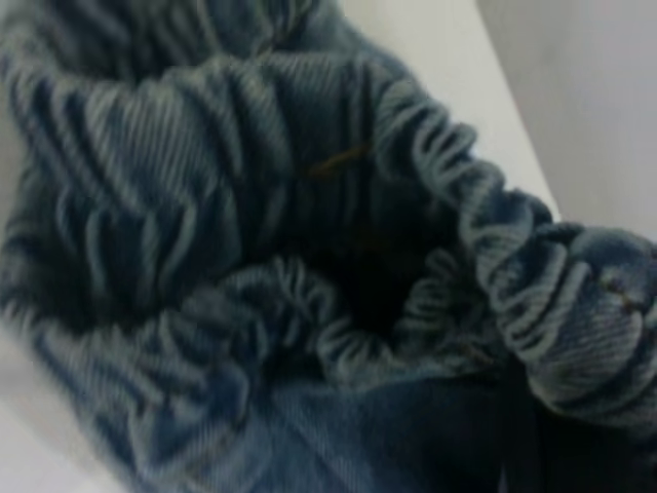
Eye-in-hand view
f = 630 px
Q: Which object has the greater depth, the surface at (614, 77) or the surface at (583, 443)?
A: the surface at (614, 77)
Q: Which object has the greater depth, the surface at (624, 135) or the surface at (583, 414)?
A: the surface at (624, 135)
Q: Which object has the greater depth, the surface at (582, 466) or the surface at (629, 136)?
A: the surface at (629, 136)
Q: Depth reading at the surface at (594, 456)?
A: approximately 3.6in
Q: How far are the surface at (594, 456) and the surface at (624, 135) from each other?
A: approximately 11.3in
